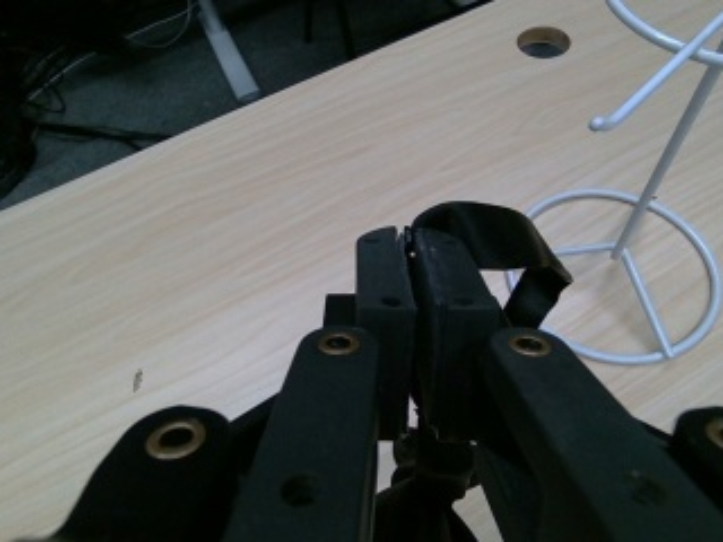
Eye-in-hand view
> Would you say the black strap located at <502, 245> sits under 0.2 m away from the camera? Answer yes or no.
yes
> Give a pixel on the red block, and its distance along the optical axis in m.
red block not visible
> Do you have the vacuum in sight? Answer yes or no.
no
